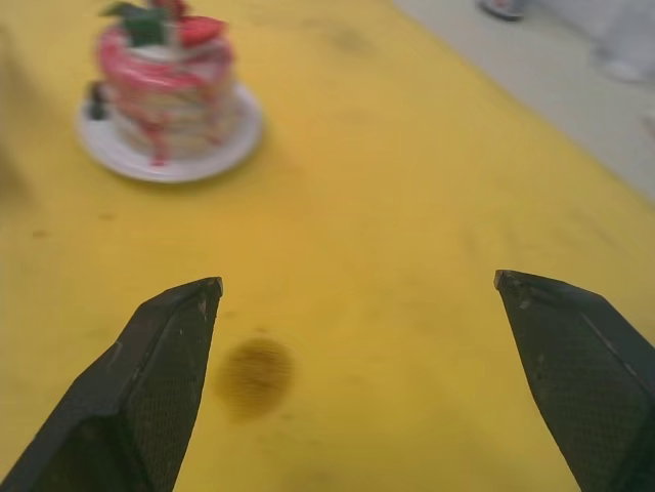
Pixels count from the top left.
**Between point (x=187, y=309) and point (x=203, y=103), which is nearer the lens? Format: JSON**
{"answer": "point (x=187, y=309)"}

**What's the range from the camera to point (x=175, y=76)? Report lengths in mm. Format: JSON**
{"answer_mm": 224}

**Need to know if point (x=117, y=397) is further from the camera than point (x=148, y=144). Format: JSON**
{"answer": false}

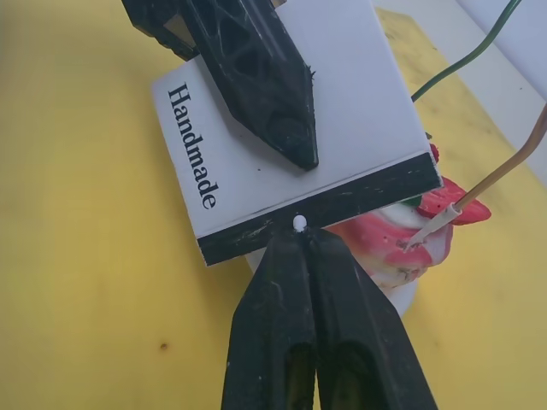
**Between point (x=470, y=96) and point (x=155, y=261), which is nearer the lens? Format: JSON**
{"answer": "point (x=155, y=261)"}

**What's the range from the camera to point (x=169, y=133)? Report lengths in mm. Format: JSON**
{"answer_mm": 136}

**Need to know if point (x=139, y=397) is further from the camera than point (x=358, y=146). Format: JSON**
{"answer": true}

